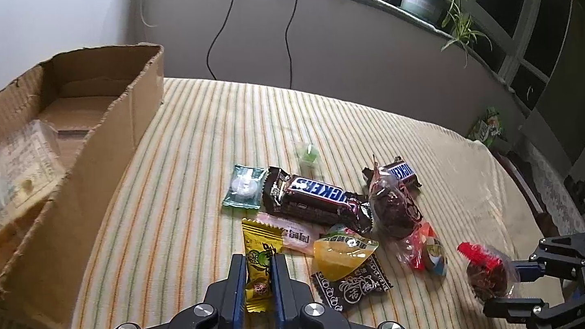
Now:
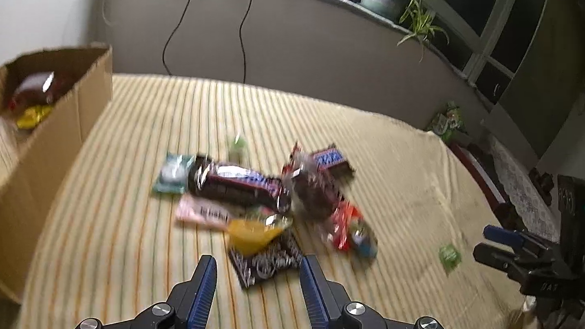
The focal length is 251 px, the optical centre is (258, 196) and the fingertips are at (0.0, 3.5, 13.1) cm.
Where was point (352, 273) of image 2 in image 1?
[426, 295]
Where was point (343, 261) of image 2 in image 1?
[418, 283]
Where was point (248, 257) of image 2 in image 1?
[334, 282]
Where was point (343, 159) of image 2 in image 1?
[412, 173]
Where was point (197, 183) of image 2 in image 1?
[275, 199]
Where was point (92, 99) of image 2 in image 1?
[145, 101]
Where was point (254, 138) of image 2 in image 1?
[322, 148]
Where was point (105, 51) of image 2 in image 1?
[158, 50]
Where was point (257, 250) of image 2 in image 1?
[344, 275]
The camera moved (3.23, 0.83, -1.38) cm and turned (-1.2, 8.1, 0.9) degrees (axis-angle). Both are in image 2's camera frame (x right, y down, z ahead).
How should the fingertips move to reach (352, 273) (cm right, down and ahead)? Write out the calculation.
In image 1: (426, 295)
Lens distortion: too large to triangulate
Depth ≈ 17.6 cm
Right of the camera ≈ 7.1 cm
Down from the camera ≈ 5.9 cm
From the fingertips = (right, down, depth) − fingertips = (7.1, 5.9, 17.6) − (0.0, 3.5, 13.1) = (7.1, 2.4, 4.5) cm
Between the fingers? no
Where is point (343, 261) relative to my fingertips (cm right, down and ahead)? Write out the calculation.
In image 1: (418, 283)
Lens distortion: too large to triangulate
Depth ≈ 18.2 cm
Right of the camera ≈ 6.5 cm
Down from the camera ≈ 5.1 cm
From the fingertips = (right, down, depth) − fingertips = (6.5, 5.1, 18.2) − (0.0, 3.5, 13.1) = (6.5, 1.6, 5.1) cm
Between the fingers? no
